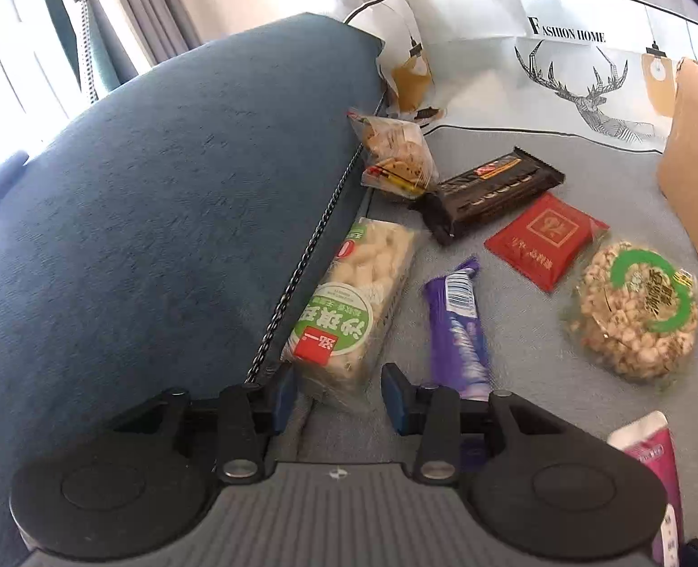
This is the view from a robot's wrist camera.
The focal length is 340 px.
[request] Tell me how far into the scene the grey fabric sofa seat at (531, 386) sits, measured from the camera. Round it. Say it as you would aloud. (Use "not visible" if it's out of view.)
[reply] Fourteen centimetres
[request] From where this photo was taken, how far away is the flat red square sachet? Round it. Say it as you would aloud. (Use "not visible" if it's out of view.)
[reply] Nineteen centimetres
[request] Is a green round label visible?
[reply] Yes
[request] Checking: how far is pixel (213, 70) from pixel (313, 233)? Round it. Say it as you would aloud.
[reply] Twelve centimetres
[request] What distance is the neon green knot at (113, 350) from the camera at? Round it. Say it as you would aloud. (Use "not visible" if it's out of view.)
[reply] not visible
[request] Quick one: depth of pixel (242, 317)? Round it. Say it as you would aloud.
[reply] Fourteen centimetres
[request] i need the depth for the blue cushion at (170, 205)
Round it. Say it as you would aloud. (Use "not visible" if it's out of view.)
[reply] Eleven centimetres
